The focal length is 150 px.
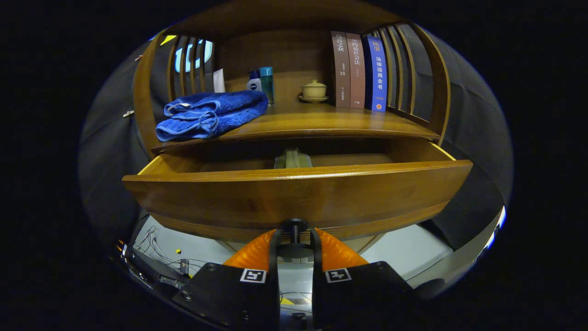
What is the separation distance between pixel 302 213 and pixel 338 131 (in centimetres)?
11.8

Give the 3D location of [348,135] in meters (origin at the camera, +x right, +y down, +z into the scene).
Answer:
(0.065, -0.053, 0.177)

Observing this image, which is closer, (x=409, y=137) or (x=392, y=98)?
(x=409, y=137)

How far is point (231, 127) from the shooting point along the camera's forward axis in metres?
0.19

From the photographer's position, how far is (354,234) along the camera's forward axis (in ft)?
0.45

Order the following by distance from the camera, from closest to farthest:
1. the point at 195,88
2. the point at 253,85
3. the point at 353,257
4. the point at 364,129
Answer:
the point at 353,257 < the point at 364,129 < the point at 195,88 < the point at 253,85

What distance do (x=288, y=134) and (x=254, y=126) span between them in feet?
0.20

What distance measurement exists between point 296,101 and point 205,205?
0.44m

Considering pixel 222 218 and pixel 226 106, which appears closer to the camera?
pixel 222 218

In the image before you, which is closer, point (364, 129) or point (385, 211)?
point (385, 211)

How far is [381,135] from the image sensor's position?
175 millimetres

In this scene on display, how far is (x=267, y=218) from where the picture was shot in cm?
12.8

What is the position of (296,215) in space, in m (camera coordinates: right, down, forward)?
(-0.001, 0.044, 0.126)

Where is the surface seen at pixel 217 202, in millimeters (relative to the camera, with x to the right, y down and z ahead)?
(-70, 31, 117)

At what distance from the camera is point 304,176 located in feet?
0.34

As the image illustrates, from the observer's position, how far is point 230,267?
6.1cm

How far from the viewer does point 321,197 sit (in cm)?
11.4

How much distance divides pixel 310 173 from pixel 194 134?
0.592 ft

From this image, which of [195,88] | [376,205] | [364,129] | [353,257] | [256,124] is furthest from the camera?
[195,88]

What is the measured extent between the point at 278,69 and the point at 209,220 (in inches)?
20.14

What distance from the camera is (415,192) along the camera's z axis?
0.389 ft

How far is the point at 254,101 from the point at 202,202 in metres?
0.23

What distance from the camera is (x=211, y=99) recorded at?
0.638ft
